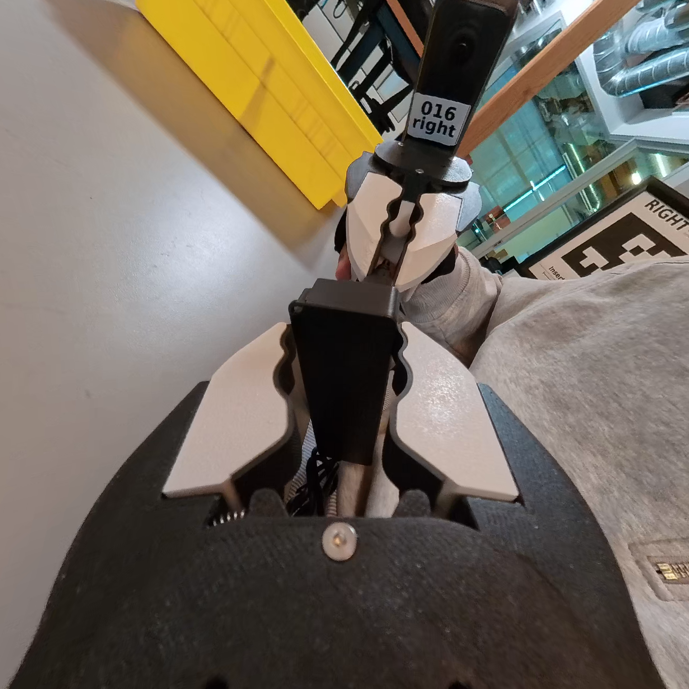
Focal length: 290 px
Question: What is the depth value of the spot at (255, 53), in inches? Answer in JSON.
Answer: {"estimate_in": 11.8}

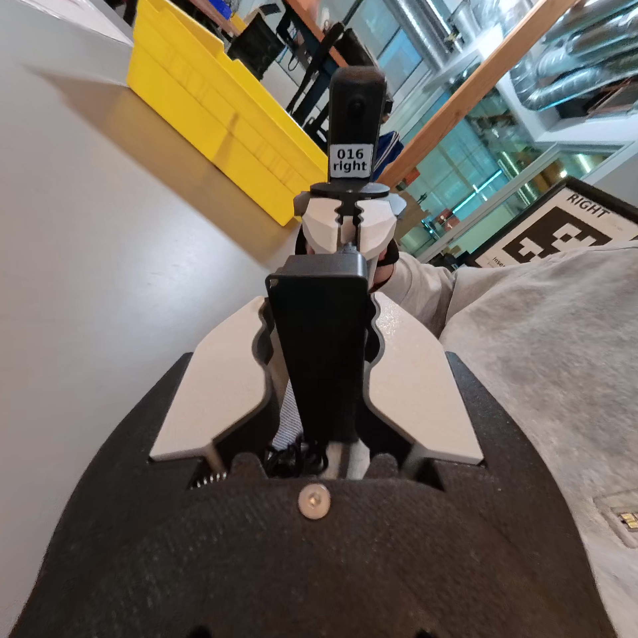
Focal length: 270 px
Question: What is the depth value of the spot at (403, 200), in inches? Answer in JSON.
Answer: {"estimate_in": 8.8}

